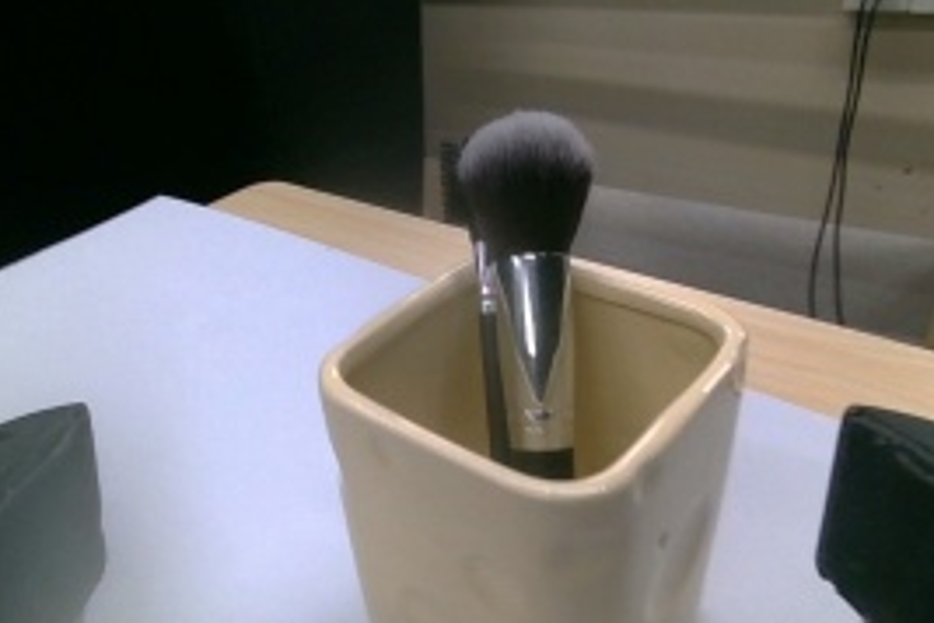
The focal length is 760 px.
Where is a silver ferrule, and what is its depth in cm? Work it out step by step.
Location: (533, 274)
Endpoints: (530, 253), (541, 449)
Size in pixels = sqrt((541 - 530)^2 + (449 - 253)^2) = 196 px
Actual size ≈ 5.0 cm
Depth = focal length * actual size / size in pixels = 760 * 5.0 / 196 = 19.4 cm
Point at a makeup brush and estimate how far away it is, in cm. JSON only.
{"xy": [529, 155], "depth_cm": 18.8}
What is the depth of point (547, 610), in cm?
15.8
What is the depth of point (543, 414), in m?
0.20
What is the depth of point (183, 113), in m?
0.97
